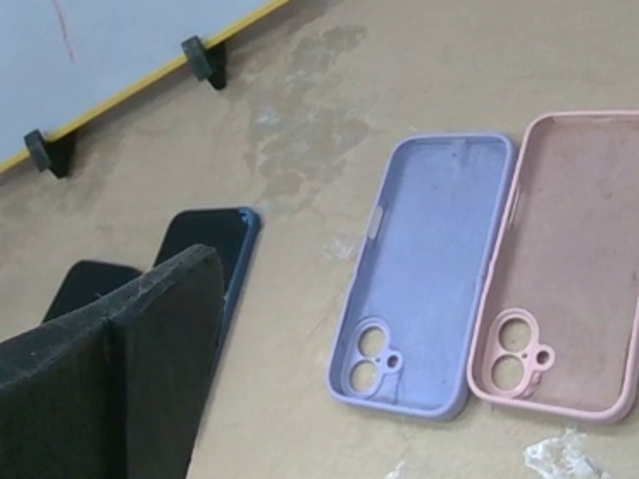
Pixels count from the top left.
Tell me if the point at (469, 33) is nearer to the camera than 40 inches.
Yes.
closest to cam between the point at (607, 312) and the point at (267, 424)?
point at (607, 312)
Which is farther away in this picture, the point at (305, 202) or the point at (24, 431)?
point at (305, 202)
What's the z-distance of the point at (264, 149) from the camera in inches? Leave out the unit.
19.7
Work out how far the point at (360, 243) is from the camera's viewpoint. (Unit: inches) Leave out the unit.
16.5
